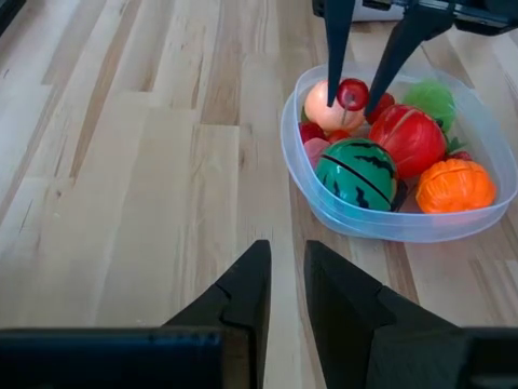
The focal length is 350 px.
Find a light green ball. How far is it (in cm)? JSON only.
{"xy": [430, 96], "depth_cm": 29.1}
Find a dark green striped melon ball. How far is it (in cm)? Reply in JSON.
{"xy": [356, 168], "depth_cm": 24.0}
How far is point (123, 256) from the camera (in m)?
0.253
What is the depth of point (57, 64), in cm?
37.0
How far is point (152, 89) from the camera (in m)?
0.356
